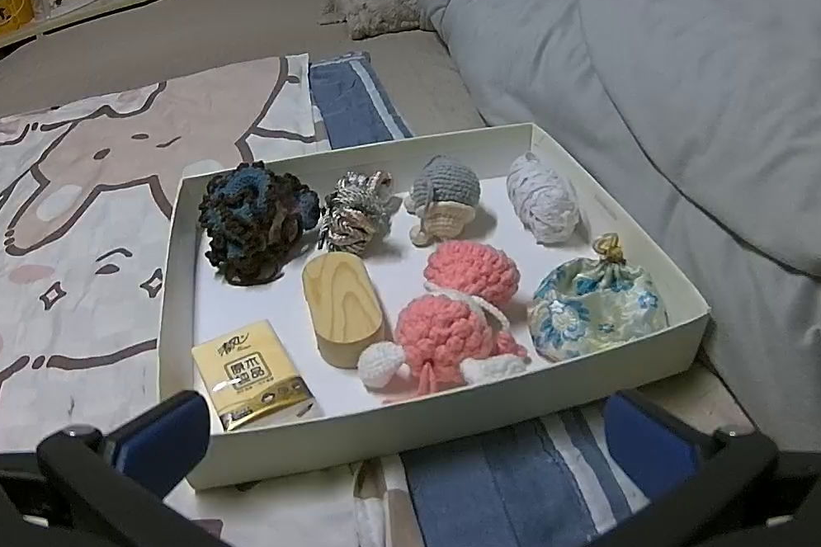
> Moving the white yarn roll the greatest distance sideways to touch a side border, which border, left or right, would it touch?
left
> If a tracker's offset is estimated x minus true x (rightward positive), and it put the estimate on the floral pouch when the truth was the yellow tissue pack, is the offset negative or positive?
positive
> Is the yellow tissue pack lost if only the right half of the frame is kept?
yes
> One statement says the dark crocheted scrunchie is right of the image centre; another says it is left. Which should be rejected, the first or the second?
the first
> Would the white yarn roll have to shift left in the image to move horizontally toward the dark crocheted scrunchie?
yes
